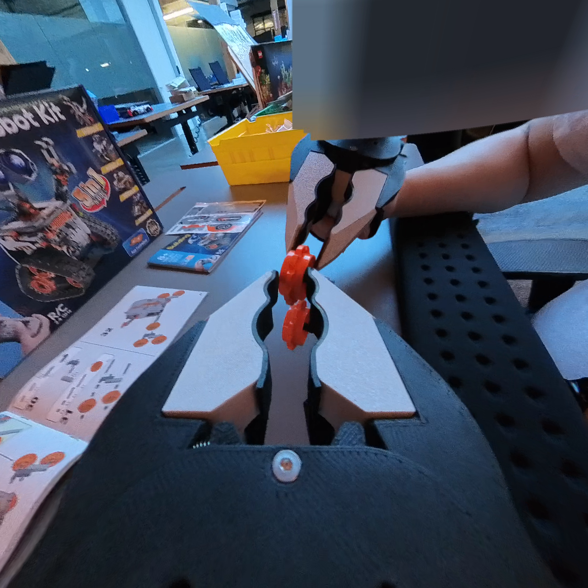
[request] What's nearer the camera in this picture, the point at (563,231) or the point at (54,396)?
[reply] point at (54,396)
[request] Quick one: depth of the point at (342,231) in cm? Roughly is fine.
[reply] 17
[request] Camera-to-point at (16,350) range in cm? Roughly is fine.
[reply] 28
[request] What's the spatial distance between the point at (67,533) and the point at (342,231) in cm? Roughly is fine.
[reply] 17
